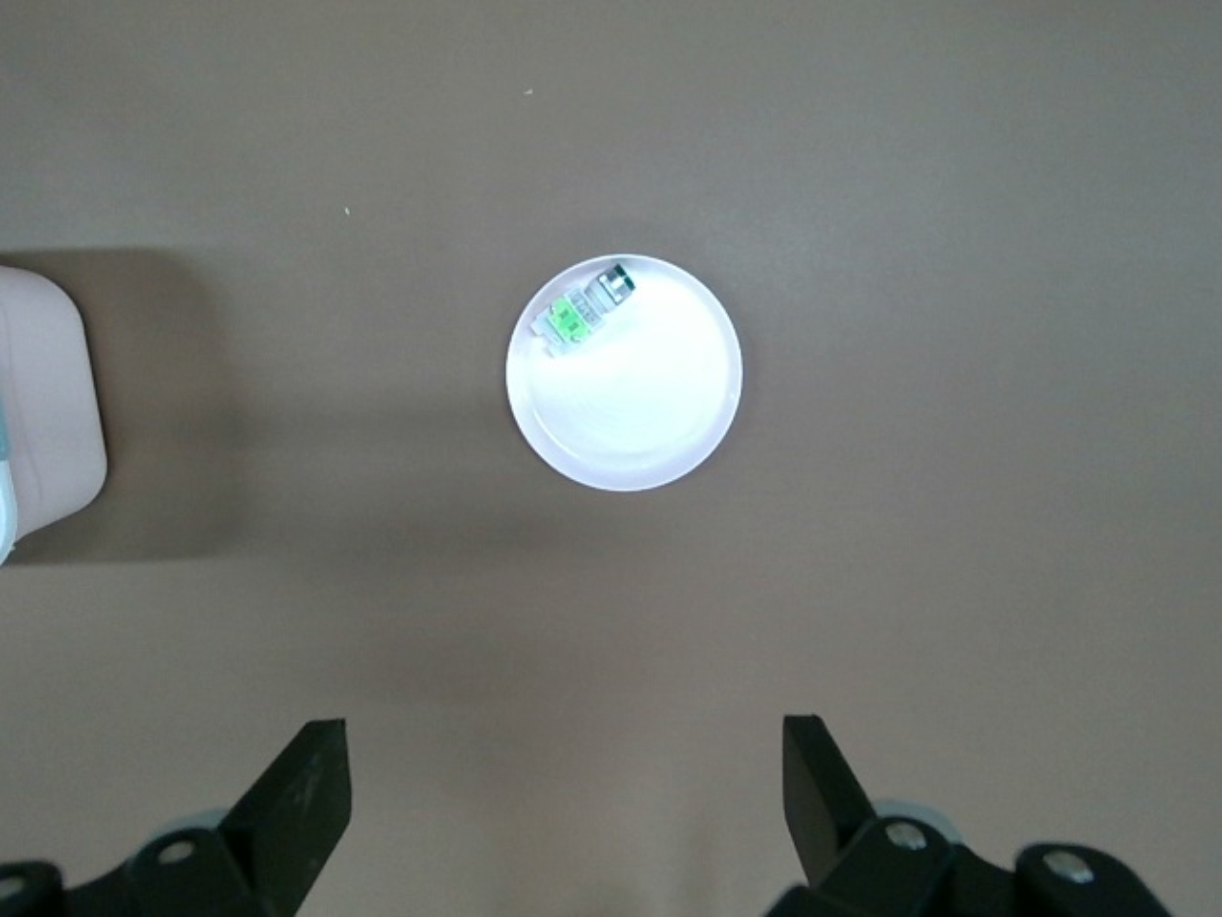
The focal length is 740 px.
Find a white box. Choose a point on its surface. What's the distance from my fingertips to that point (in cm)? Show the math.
Where the fingertips would meet: at (566, 730), depth ≈ 16.4 cm
White box: at (52, 459), depth ≈ 53.8 cm
Forward = object depth - fingertip depth = 53.8 - 16.4 = 37.4 cm
Right of the fingertips ≈ -40.3 cm
Down from the fingertips ≈ -6.1 cm
Total distance = √(forward² + right² + down²) = √(37.4² + (-40.3)² + (-6.1)²) = 55.3 cm
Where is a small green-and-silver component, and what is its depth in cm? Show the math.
Pixel: (575, 314)
Edges: (546, 339), (625, 273)
Apparent size = √((625 - 546)² + (339 - 273)²) = 103 px
True size ≈ 7.8 cm
Distance = focal length × true size / apparent size = 740 × 7.8 / 103 = 56.0 cm
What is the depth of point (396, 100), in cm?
55.7
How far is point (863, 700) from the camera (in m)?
0.647
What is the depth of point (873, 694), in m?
0.645
